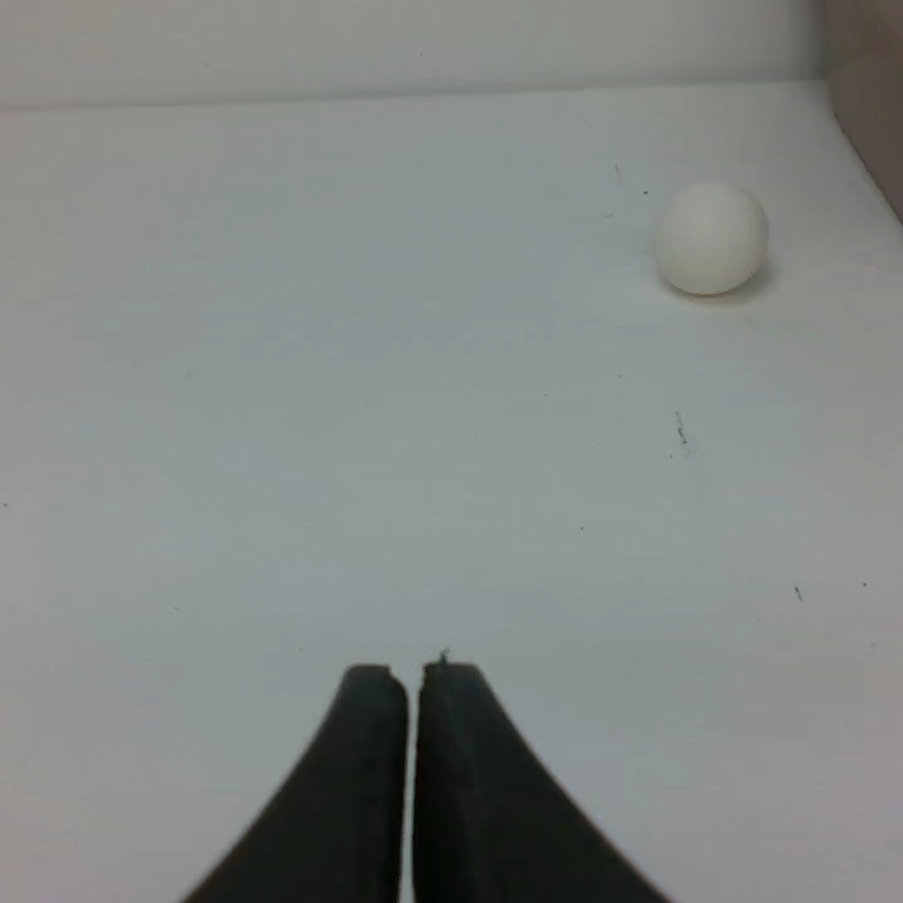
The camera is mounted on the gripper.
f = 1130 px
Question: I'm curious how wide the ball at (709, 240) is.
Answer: Around 4.0 cm, I'd say.

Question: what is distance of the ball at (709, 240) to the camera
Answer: Approximately 40.0 cm.

